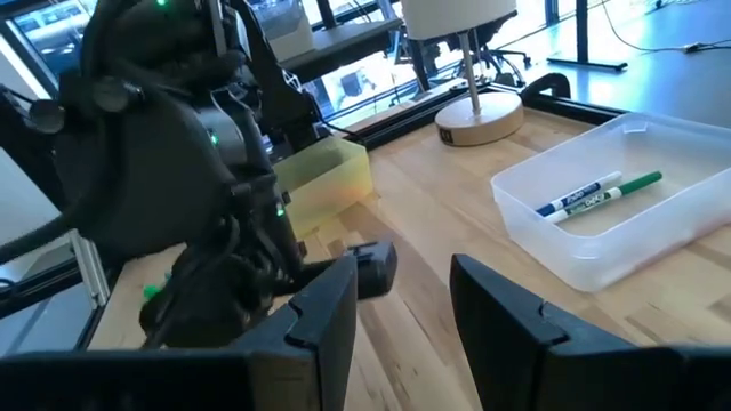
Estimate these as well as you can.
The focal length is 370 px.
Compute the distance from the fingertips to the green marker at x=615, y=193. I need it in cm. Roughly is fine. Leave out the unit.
35
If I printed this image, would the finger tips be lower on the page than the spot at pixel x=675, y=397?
no
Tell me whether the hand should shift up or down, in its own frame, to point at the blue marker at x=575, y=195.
down
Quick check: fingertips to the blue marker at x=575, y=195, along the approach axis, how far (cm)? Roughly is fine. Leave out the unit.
27
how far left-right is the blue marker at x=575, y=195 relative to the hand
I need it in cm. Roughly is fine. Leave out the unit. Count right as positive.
+20
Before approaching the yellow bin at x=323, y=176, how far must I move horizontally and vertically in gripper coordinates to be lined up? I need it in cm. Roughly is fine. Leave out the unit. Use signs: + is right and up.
[-8, -8]
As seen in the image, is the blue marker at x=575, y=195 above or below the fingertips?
above
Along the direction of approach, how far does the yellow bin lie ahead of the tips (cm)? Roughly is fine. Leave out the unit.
38
